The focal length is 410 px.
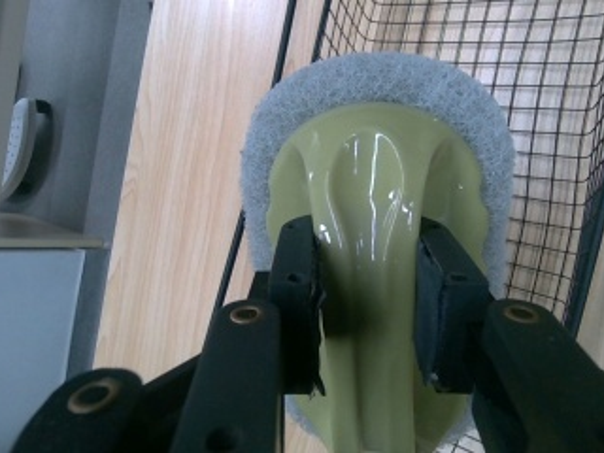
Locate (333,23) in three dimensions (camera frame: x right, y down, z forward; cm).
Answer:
(2.4, -15.2, 30.5)

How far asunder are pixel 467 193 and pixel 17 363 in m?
1.512

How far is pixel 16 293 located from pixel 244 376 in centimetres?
141.9

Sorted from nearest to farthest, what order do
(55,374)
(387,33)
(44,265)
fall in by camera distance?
(387,33)
(44,265)
(55,374)

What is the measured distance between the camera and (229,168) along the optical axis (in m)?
0.352

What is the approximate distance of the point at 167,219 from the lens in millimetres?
391

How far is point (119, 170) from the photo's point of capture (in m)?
1.380

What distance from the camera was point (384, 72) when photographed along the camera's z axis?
0.371 feet

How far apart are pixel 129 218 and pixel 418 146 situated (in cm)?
38.5

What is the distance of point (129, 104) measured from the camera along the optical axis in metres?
1.370

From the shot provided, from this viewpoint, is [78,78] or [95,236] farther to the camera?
[78,78]

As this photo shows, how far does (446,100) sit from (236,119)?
26.5 cm

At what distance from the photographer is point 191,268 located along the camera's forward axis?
1.217ft

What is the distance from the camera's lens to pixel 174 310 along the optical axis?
1.246 ft

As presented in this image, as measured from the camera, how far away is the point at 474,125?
0.109 m

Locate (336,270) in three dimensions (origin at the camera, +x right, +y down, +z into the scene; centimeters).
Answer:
(0.8, 1.0, 9.1)

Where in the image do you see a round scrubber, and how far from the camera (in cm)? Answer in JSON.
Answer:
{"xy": [382, 202], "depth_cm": 8.9}

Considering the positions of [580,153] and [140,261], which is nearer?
[580,153]
